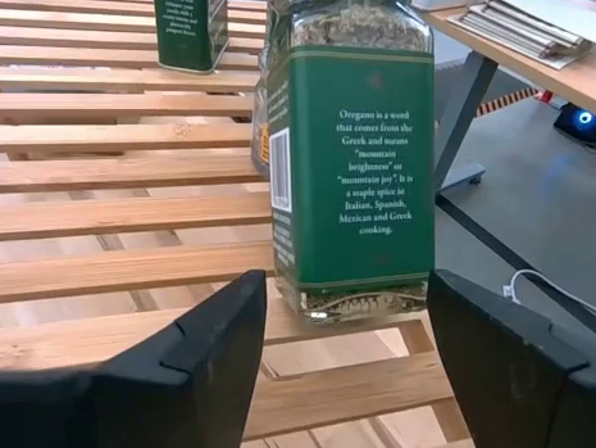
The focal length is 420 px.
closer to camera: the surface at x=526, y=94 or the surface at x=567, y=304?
the surface at x=567, y=304
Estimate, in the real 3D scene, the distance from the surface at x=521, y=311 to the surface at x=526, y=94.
approximately 3.089 m
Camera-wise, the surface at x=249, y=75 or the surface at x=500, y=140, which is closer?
the surface at x=249, y=75
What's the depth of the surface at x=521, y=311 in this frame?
approximately 0.077 m
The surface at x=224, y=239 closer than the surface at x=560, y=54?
yes
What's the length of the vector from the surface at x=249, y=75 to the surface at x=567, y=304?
approximately 1.646 m
